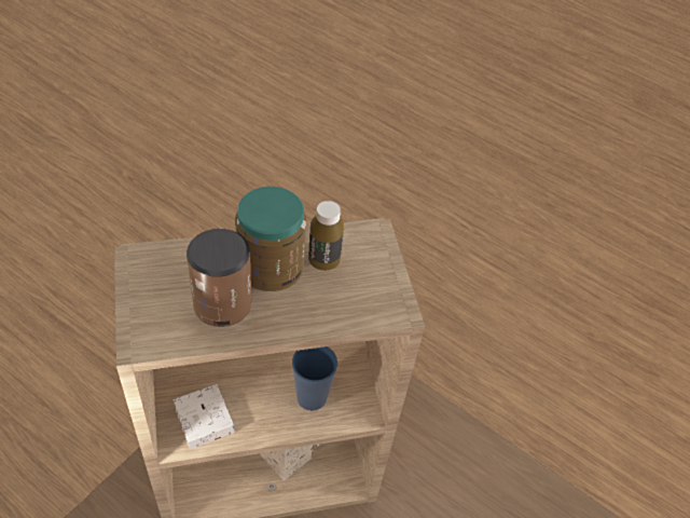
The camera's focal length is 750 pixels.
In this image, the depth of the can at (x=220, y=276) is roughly 86 cm.
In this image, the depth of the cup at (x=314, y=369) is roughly 118 cm.
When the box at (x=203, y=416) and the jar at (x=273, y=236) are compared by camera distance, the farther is the box.
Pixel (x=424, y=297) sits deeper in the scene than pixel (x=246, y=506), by 147 cm.
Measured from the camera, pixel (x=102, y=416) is 242 cm away.
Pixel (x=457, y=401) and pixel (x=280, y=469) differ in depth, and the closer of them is pixel (x=280, y=469).
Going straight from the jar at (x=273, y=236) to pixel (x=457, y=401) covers 180 cm.
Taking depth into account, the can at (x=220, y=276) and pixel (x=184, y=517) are 67 cm apart.
